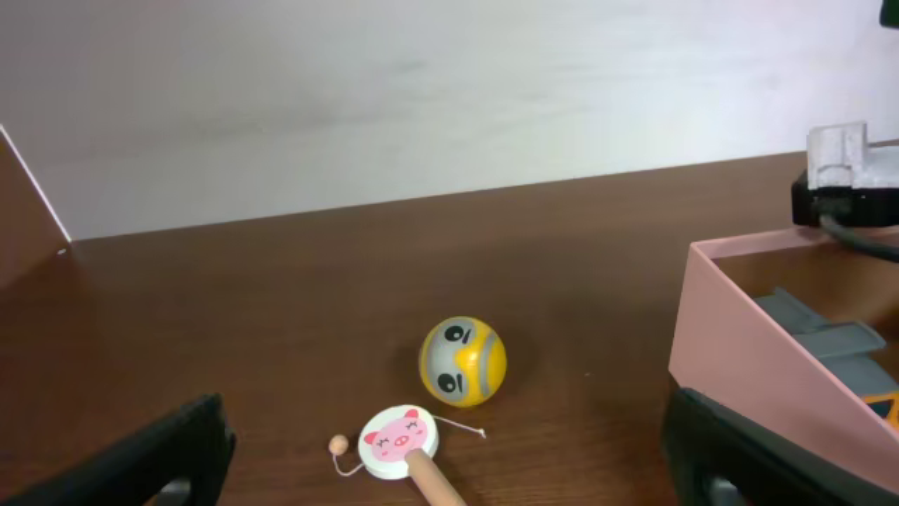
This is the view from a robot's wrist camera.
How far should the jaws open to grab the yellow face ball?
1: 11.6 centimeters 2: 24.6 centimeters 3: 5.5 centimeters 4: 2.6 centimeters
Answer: 3
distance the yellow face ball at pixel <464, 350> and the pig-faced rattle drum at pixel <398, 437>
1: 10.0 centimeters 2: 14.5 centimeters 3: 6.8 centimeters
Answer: 3
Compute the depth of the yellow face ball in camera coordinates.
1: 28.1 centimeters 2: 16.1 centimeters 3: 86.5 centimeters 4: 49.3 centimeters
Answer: 1
